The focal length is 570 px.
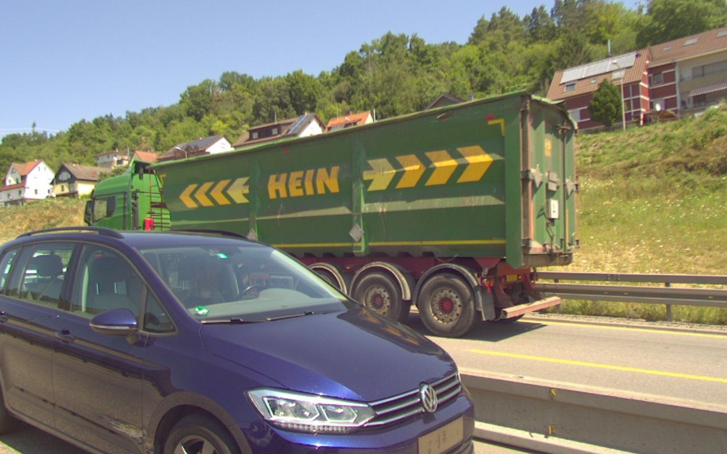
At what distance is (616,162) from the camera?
384 inches

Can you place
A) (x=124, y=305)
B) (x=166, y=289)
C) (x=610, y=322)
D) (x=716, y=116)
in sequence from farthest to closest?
(x=716, y=116) > (x=610, y=322) > (x=124, y=305) > (x=166, y=289)

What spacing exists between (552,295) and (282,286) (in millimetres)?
5727

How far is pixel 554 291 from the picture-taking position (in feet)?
29.6

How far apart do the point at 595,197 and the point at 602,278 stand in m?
3.61

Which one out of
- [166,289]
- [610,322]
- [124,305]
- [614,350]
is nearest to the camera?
[166,289]

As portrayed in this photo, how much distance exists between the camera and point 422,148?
9.89 m

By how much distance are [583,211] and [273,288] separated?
5374 millimetres

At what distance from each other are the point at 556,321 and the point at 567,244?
9.00ft

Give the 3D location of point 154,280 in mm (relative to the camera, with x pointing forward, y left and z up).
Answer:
(4826, 1838, -451)

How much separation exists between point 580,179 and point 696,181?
88.3 ft

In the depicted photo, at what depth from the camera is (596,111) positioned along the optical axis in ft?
29.3

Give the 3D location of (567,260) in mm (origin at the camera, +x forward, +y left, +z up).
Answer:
(9508, -3238, -529)

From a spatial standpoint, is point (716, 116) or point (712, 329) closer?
point (712, 329)

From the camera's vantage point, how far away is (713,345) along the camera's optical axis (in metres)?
8.67

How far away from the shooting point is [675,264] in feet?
63.2

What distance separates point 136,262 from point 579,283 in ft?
25.5

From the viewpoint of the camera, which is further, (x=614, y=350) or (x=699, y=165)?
(x=699, y=165)

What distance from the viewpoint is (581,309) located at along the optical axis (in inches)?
406

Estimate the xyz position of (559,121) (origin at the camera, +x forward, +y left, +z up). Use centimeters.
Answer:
(851, -276, 146)

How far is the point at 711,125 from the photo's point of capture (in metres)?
36.9

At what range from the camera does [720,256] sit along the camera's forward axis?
1986 centimetres
